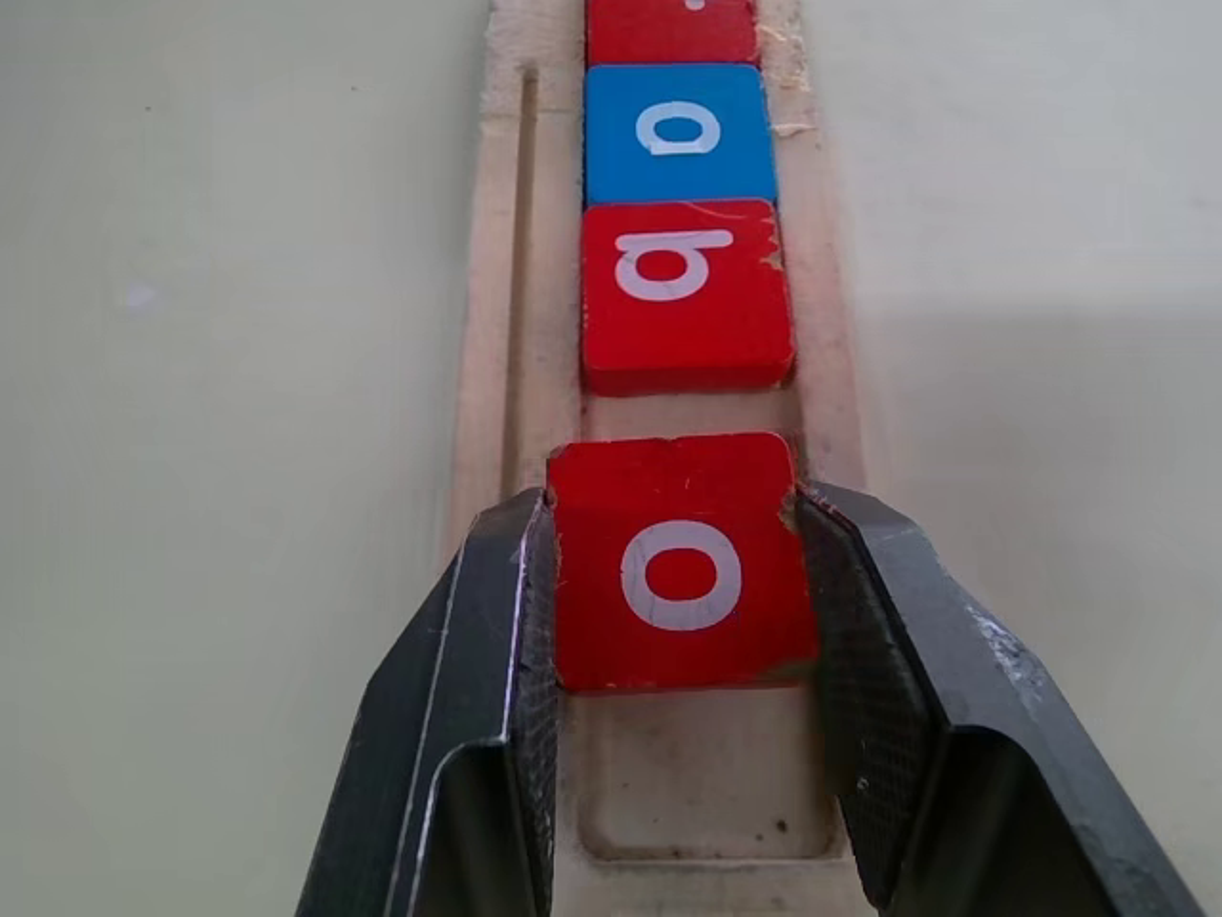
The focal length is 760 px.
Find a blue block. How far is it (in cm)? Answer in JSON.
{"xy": [707, 100], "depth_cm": 12.8}
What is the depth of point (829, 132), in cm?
13.9
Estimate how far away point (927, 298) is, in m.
0.126
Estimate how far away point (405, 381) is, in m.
0.119
